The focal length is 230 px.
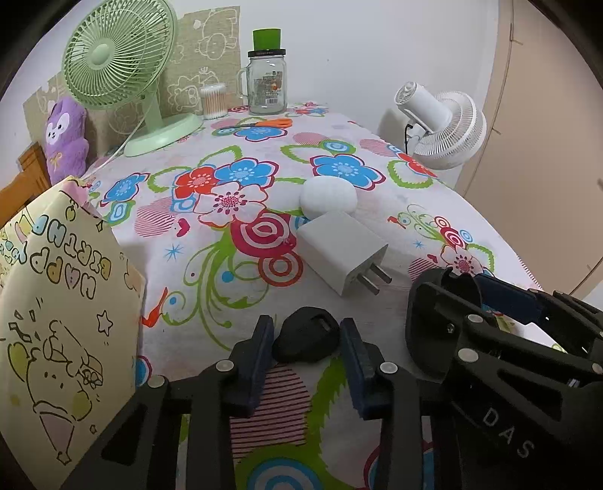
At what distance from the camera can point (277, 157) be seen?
25.4cm

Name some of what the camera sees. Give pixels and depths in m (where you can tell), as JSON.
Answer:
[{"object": "key", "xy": [306, 334], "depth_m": 0.118}, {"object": "purple plush toy", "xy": [68, 136]}, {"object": "green fan", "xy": [121, 68]}, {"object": "counter", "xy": [211, 234], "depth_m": 0.172}, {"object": "white fan", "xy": [441, 121], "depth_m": 0.469}]

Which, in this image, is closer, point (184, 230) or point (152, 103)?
point (184, 230)

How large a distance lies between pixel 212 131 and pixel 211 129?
0.033 ft

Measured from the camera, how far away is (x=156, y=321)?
0.410ft

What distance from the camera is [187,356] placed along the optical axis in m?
0.11

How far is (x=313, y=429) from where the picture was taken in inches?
3.66

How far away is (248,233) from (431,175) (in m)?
0.24

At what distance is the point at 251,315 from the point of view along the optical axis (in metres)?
0.13

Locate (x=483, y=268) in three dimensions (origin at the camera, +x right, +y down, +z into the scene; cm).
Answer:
(15.4, 0.4, 15.5)

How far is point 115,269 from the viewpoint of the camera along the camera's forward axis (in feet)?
0.34

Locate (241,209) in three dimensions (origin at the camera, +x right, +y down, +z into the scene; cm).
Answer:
(-5.4, -4.7, 19.1)

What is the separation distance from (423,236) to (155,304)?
0.21m

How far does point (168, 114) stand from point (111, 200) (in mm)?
330

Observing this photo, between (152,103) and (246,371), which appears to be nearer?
(246,371)

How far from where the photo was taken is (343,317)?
0.13 metres

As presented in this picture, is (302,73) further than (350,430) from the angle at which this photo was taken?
Yes

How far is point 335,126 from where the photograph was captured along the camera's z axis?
0.34 metres
